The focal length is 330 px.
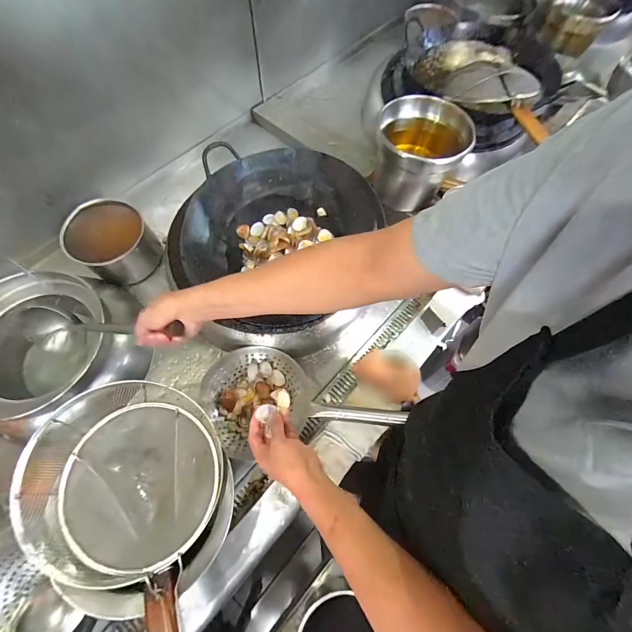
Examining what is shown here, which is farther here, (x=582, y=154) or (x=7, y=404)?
(x=7, y=404)

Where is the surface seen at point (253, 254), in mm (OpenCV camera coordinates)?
(-147, -145, 772)

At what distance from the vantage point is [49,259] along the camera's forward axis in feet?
2.756

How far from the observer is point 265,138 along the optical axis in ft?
3.937

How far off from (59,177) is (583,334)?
1.359 meters

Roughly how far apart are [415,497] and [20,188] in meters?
1.358

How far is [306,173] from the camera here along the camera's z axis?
2.664ft

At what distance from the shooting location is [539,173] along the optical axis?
9.42 inches

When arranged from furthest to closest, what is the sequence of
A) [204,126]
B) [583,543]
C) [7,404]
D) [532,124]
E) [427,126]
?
1. [204,126]
2. [532,124]
3. [427,126]
4. [7,404]
5. [583,543]

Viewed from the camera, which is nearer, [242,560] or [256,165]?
[242,560]

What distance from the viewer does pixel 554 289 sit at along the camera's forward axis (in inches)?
9.29

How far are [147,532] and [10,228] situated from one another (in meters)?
1.120

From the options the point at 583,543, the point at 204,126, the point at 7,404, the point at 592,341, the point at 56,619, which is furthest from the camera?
the point at 204,126

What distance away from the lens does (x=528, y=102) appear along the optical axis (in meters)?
0.918

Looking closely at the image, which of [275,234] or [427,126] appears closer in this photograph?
[275,234]

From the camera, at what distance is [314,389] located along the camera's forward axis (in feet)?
2.523

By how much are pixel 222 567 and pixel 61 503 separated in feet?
0.971

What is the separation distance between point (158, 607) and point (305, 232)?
73.5 cm

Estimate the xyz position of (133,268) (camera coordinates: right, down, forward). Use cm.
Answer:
(-48.1, -12.4, 86.0)

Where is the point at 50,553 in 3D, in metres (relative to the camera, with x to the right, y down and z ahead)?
(-0.395, 0.354, 0.487)

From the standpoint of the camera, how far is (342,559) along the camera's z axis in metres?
0.379

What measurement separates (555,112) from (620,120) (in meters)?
1.354

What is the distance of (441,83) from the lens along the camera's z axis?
0.949 m
